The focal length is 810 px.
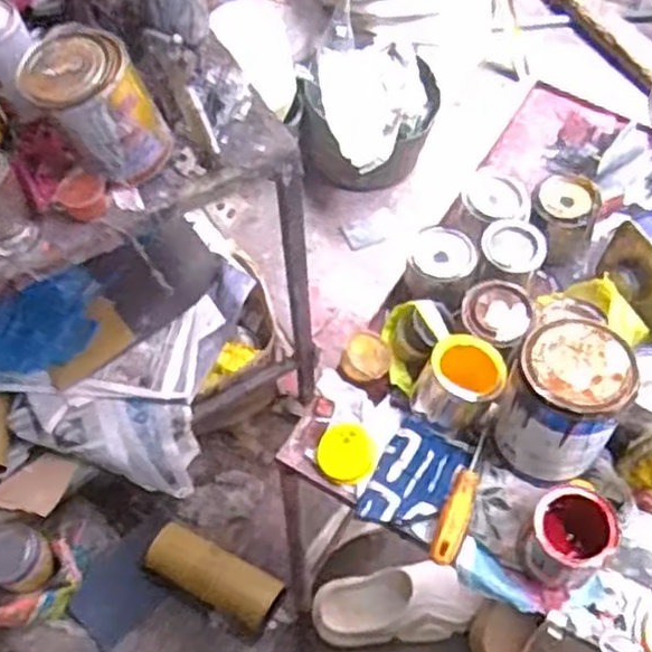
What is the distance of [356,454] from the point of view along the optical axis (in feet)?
2.549

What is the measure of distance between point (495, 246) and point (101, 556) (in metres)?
0.995

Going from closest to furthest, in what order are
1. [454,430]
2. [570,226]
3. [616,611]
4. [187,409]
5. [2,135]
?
[616,611] < [454,430] < [570,226] < [2,135] < [187,409]

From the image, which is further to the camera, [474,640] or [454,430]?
[474,640]

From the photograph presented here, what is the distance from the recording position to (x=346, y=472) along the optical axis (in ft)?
2.527

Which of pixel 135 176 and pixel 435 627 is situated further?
pixel 435 627

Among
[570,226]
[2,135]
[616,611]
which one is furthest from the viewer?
[2,135]

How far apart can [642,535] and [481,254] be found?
319mm

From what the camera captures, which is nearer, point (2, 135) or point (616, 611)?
point (616, 611)

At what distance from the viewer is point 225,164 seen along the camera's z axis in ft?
3.099

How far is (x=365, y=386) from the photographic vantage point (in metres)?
0.828

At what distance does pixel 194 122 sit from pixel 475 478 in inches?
20.25

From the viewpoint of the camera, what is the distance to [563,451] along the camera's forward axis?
0.704m

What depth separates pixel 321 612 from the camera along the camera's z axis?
1.388 m

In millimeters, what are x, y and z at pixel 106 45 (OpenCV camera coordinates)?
(-224, -287, 847)

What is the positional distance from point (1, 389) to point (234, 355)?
37.4cm

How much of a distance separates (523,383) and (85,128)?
1.681 feet

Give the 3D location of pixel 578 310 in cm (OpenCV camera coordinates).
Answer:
(25.6, -1.6, 81.1)

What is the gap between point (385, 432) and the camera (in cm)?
79.3

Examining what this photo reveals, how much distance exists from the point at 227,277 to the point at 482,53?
101.1cm

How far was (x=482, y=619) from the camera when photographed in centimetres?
134.7

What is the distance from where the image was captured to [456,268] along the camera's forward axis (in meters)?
0.843

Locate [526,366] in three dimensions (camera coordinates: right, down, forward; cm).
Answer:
(17.2, 3.5, 68.6)
